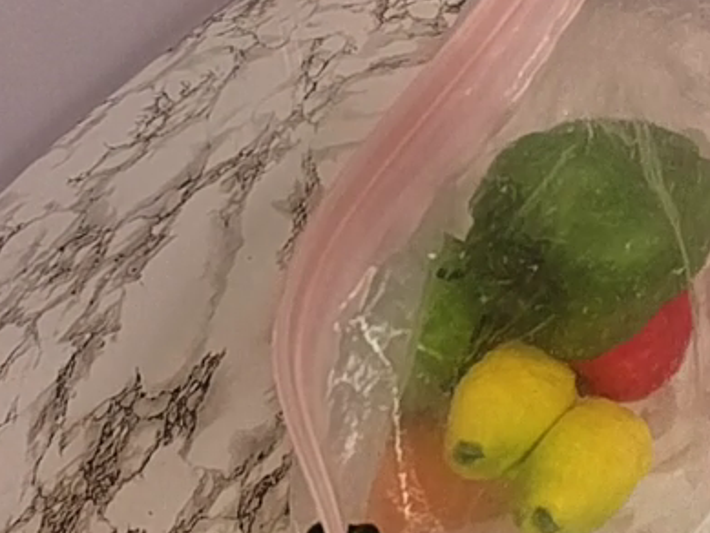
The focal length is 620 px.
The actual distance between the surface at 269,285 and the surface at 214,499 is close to 15cm.
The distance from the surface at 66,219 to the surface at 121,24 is 28cm.
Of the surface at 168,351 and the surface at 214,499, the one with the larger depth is the surface at 168,351.
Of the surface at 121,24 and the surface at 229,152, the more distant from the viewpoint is the surface at 121,24.
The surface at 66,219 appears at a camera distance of 48cm.
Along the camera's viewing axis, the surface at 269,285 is 41cm out.
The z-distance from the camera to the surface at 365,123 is 52cm.
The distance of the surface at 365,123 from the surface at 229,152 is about 12cm.
